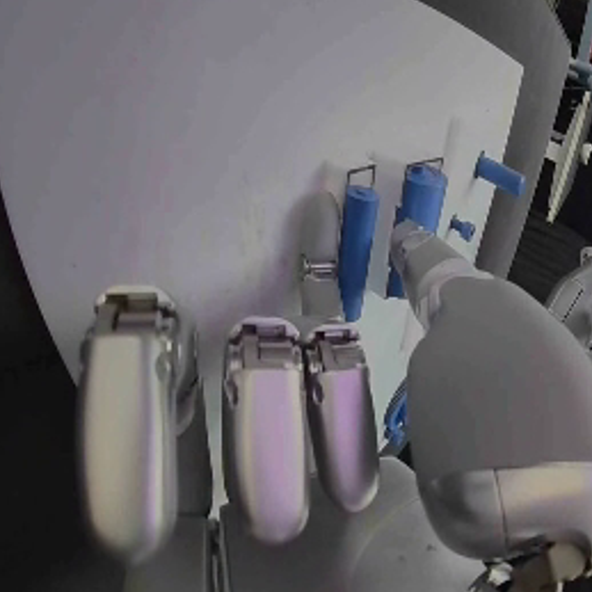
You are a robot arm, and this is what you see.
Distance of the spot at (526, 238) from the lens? 161.5 centimeters, roughly.
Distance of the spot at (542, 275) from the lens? 147.8 centimeters, roughly.
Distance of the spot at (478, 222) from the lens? 29.5 centimeters, roughly.
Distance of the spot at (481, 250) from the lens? 36.5 centimeters, roughly.
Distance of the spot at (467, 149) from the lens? 20.4 centimeters, roughly.
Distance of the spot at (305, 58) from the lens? 10.3 centimeters, roughly.
